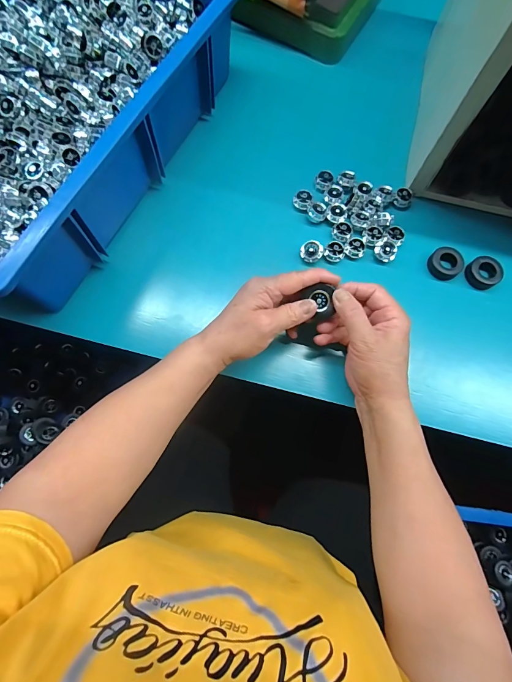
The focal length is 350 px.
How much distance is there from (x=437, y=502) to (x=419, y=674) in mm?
120

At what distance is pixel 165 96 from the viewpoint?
1.189ft

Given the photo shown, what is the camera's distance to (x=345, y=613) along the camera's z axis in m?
0.243

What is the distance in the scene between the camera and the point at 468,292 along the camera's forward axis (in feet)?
1.384

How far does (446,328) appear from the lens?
1.345 ft

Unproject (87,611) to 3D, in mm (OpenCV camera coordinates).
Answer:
(-99, 159, 204)

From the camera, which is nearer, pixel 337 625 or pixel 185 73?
pixel 337 625

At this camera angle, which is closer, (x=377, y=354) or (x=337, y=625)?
(x=337, y=625)

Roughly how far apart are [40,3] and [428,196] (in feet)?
1.830

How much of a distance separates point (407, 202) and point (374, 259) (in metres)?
0.095

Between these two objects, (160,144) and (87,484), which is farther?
(160,144)

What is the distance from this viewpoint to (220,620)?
0.710 feet

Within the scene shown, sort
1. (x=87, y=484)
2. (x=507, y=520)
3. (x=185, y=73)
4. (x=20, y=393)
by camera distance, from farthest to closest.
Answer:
(x=20, y=393), (x=507, y=520), (x=185, y=73), (x=87, y=484)

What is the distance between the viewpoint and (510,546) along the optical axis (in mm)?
556

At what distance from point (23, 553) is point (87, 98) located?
46.9 cm

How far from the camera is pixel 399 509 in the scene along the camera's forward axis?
1.006 feet

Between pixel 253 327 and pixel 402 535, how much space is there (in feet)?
0.729

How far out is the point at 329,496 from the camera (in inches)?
20.90

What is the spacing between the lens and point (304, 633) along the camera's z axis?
0.217 metres

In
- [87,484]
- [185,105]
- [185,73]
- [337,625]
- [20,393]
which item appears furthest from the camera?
[20,393]

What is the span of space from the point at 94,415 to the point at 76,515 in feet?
0.257

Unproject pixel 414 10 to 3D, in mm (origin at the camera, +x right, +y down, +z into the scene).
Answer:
(254, -527, 555)

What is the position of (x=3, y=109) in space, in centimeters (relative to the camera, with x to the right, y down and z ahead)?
(-30.5, -27.9, 42.0)
